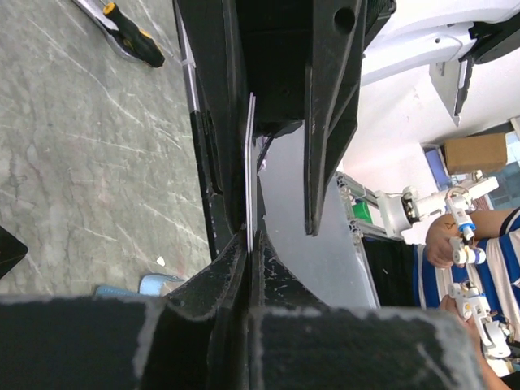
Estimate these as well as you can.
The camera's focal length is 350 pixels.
Which answer, right or left, is the true side of the gripper where the screwdriver at column 138, row 41 sits in the camera view?
A) left
B) right
A
Would pushing the screwdriver at column 138, row 41 toward the gripper mean moving it rightward in the camera's view?
A) no
B) yes
B
